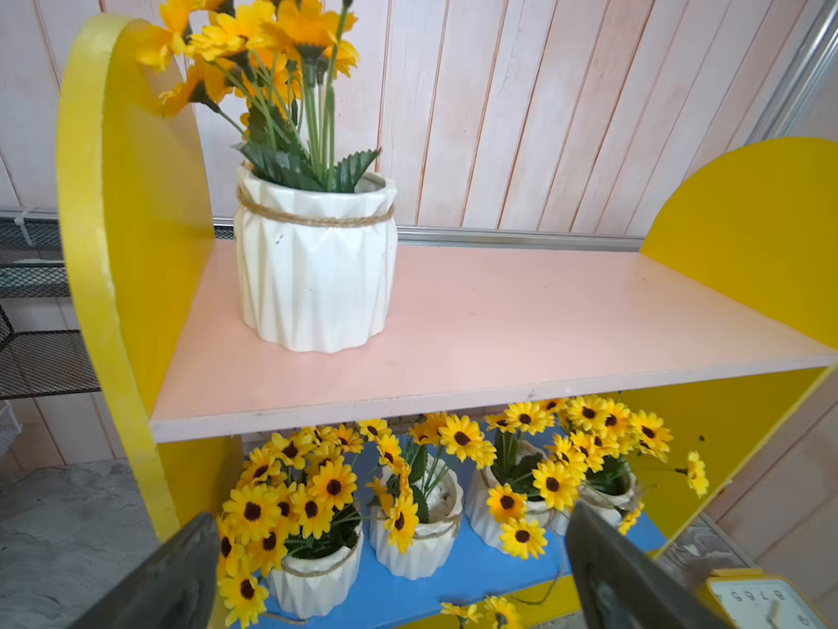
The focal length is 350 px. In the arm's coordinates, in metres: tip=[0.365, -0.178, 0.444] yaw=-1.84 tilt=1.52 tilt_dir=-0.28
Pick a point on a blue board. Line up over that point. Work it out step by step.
Blue board: pixel (470, 580)
Going straight down, the gripper lands at: (383, 576)
Offset right in the image ≈ 0.113 m
Offset up in the image ≈ 0.129 m
Image right, in the arm's axes = (cos(yaw), sin(yaw)) = (cos(-1.84), sin(-1.84)) = (-0.266, -0.964)
Image up, in the arm's axes = (-sin(yaw), cos(yaw)) = (0.964, -0.266)
Move = offset right · image right + offset up · image up = 0.113 · (-0.266, -0.964) + 0.129 · (0.964, -0.266) = (0.094, -0.143) m
Goal = tip + move = (0.365, -0.178) + (0.094, -0.143) = (0.459, -0.321) m
Length of the move = √(0.094² + (-0.143)²) = 0.171 m
Lined up already (within 0.02 m)? 0.171 ≥ 0.02, so no
